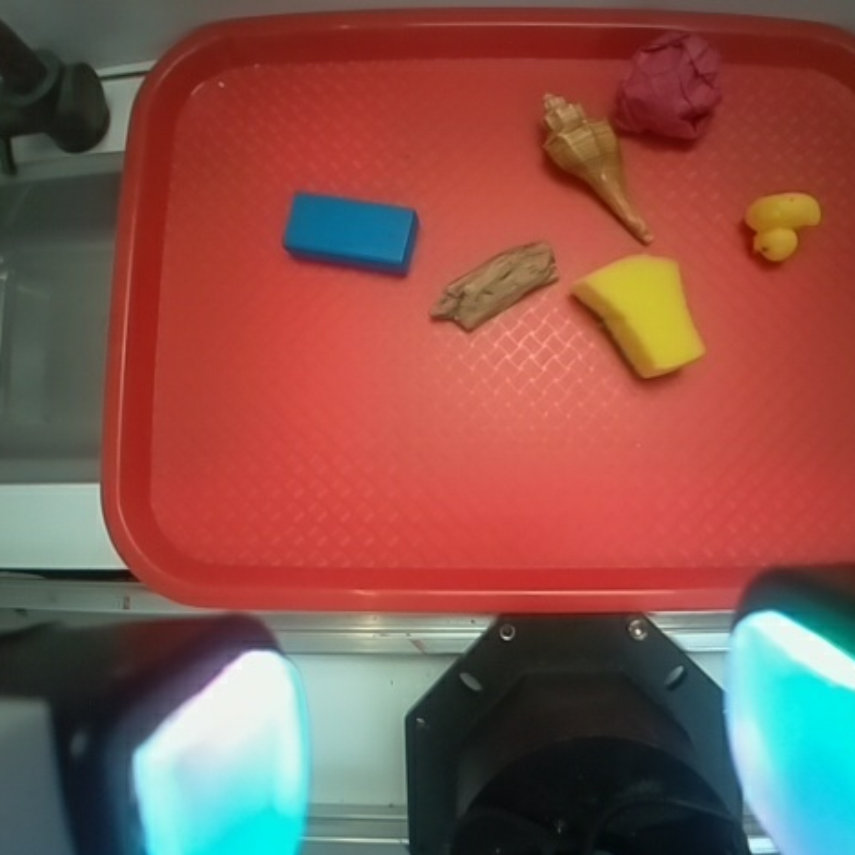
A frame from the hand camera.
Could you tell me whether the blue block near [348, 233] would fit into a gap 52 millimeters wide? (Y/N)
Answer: Y.
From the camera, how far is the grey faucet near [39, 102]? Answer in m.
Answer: It's about 0.270 meters away.
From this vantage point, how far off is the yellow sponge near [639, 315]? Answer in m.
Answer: It's roughly 0.264 meters from the lens.
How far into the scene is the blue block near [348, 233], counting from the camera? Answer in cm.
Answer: That's 28.5 centimeters.
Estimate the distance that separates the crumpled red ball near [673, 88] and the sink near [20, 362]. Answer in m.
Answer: About 0.359 meters.
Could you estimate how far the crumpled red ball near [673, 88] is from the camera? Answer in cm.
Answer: It's roughly 27.4 centimeters from the lens.
